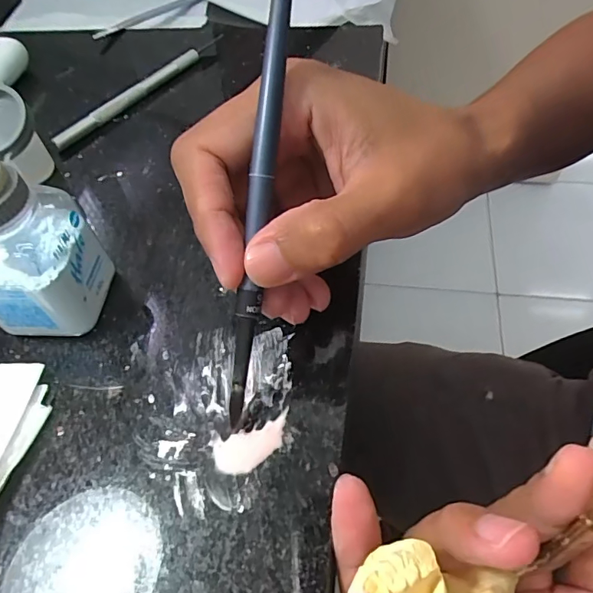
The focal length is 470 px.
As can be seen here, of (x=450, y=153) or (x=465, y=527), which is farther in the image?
(x=450, y=153)

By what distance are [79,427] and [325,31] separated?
31.1 centimetres

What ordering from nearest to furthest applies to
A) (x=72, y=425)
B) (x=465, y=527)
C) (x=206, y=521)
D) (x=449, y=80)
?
(x=465, y=527) → (x=206, y=521) → (x=72, y=425) → (x=449, y=80)

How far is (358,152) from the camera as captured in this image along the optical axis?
6.19 inches

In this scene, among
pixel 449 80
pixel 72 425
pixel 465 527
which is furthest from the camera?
pixel 449 80

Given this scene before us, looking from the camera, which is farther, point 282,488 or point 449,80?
point 449,80

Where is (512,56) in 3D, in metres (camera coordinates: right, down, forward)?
(0.503, -0.561, 1.097)

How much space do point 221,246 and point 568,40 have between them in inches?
10.51

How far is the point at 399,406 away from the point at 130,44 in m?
0.375

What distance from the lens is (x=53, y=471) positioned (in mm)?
164

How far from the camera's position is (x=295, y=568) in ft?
0.463

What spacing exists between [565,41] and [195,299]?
268mm

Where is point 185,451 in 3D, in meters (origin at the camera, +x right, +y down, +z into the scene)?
(-0.039, 0.054, 0.164)

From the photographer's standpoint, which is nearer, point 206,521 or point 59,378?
point 206,521

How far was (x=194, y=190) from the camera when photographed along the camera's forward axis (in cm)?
14.7

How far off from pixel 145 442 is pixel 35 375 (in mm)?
54

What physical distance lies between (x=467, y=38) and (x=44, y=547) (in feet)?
3.842

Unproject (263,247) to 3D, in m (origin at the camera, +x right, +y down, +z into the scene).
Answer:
(-0.010, -0.015, 0.145)

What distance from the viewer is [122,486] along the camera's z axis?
15.9cm

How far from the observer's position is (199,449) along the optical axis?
0.539 feet

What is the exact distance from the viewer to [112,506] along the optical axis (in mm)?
156

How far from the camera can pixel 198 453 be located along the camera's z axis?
16.4 cm

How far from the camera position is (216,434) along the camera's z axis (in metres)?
0.167
